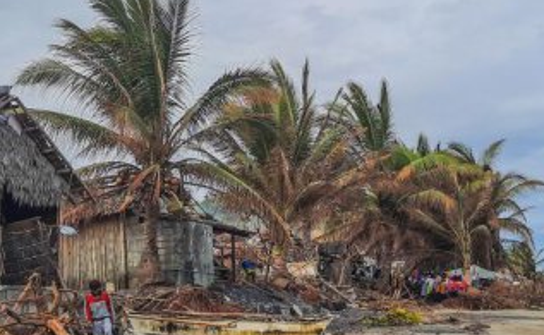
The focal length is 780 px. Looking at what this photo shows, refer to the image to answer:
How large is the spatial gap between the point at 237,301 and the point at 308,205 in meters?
5.20

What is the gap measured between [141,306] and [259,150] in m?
8.33

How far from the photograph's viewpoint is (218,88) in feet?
63.5

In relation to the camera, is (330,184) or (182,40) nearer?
(182,40)

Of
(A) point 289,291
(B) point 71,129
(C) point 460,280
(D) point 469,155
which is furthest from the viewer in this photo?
(D) point 469,155

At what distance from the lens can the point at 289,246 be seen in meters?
24.0

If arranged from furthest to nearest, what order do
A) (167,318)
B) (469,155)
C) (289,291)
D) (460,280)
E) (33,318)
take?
(469,155) > (460,280) > (289,291) > (167,318) > (33,318)

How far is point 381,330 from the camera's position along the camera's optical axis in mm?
18988

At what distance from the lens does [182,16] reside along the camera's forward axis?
64.4 feet

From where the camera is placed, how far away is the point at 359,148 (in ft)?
102

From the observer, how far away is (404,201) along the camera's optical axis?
31.8m

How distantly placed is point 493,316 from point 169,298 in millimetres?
12927

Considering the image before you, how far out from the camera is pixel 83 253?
2140 cm

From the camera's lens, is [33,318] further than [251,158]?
No

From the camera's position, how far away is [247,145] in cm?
2351

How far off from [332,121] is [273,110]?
403 centimetres

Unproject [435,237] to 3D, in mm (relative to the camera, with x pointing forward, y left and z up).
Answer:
(33856, -7087, -3058)

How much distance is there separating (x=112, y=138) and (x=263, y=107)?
500cm

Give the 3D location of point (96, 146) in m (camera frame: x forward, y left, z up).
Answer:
(19.44, 4.35, 0.51)

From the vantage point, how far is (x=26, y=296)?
11.7m

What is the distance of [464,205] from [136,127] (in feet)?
57.4

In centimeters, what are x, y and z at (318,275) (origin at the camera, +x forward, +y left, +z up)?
(2502, -149, -347)

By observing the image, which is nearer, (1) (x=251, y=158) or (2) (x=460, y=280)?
(1) (x=251, y=158)
